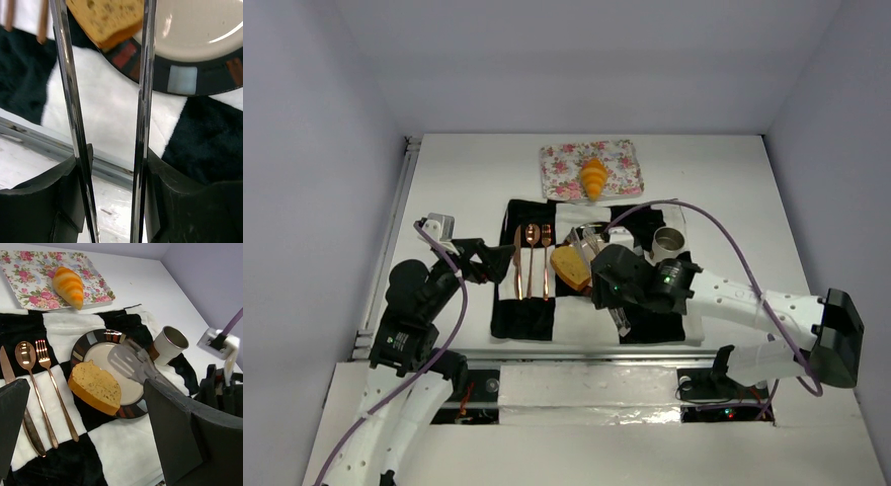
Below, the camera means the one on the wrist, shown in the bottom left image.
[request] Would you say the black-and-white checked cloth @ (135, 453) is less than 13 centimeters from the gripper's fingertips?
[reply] Nope
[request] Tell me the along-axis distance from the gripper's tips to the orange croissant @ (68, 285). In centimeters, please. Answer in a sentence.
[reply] In the pointing direction, the distance still to close between the jaws and the orange croissant @ (68, 285) is 39.8 centimeters.
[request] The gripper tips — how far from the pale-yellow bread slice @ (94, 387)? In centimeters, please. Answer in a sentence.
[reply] The separation between the fingertips and the pale-yellow bread slice @ (94, 387) measures 24.8 centimeters.
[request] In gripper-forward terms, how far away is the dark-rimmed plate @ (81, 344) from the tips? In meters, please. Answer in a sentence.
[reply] Ignoring sideways offset, the dark-rimmed plate @ (81, 344) is ahead of the fingertips along the gripper's axis by 0.242 meters.
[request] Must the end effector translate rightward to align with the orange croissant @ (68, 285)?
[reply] Nope
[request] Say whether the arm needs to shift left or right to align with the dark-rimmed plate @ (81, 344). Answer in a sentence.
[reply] Horizontally, the dark-rimmed plate @ (81, 344) is offset from the gripper to the left.
